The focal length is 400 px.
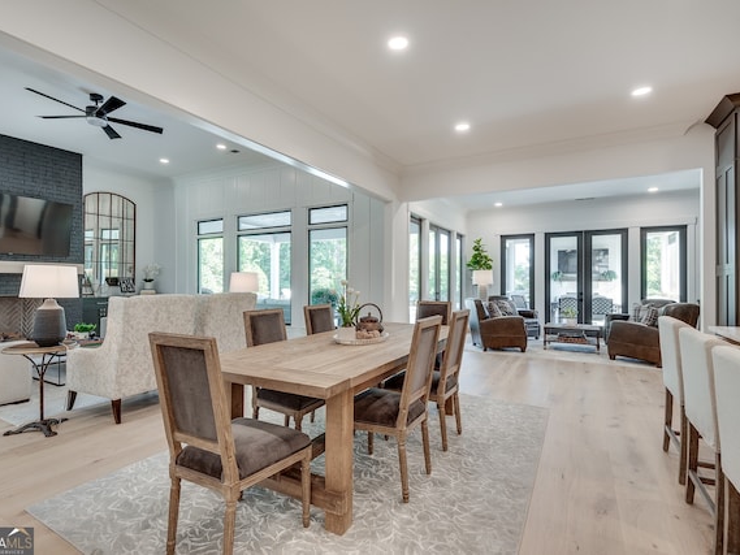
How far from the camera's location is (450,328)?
253 cm

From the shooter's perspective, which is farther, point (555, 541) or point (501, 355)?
point (501, 355)

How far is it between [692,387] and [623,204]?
292 inches

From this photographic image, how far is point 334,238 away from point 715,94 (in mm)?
4791

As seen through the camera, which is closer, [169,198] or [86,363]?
[86,363]

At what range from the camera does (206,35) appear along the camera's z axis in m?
2.81

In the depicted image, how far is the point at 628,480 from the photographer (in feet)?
7.61

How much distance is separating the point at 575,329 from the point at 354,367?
18.6 ft

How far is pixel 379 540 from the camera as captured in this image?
1773 millimetres

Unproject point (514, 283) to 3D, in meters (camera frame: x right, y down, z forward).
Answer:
(3.40, 0.15, 9.38)

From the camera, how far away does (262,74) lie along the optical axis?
11.0 feet

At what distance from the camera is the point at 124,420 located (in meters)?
3.26

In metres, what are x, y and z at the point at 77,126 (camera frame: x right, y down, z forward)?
(-3.82, -1.97, 5.15)

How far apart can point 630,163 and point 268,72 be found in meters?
4.20

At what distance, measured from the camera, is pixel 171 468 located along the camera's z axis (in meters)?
1.67

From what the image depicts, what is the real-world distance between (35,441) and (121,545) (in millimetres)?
1700

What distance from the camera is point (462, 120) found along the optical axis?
4.38 meters

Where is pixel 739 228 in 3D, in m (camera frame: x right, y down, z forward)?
(3.52, -0.47, 3.81)

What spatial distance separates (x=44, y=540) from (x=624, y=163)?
5.96 metres

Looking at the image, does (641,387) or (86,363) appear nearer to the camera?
(86,363)

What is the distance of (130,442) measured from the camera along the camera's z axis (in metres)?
2.82

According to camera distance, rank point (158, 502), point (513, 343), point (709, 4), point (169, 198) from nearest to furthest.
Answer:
point (158, 502) → point (709, 4) → point (513, 343) → point (169, 198)

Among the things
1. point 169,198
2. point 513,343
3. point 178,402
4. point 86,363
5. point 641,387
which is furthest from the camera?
point 169,198
